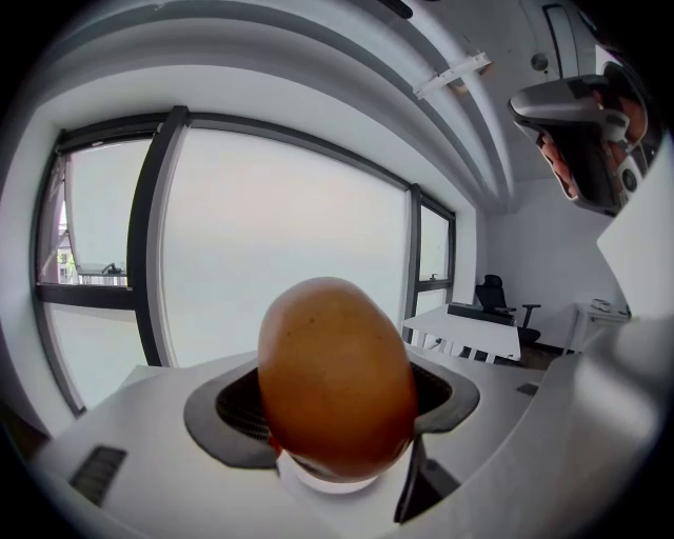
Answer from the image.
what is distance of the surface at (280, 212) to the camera In camera coordinates, the surface at (280, 212) has a depth of 0.730 metres.
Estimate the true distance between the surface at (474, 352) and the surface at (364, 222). The estimated distance from the surface at (364, 222) to the surface at (474, 352) is 0.956 metres.
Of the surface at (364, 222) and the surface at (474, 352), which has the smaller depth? Of the surface at (474, 352) and the surface at (364, 222), the one nearer the lens is the surface at (474, 352).
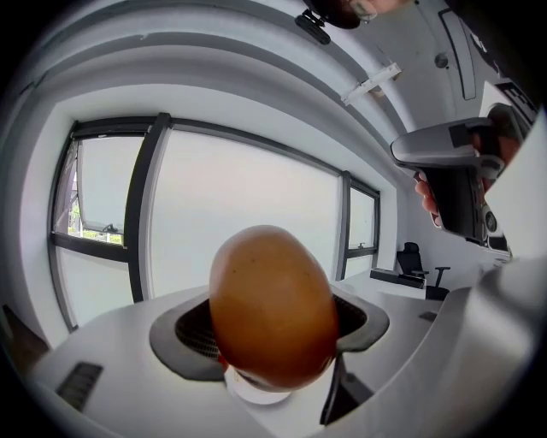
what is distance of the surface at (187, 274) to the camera In camera coordinates, the surface at (187, 274) has a depth of 0.670 metres.
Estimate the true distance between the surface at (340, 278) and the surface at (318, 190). The estimated distance from the surface at (318, 190) to the surface at (340, 278) is 0.914 metres.
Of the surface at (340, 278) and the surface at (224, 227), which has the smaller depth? Of the surface at (224, 227) and the surface at (340, 278), the one nearer the lens is the surface at (224, 227).
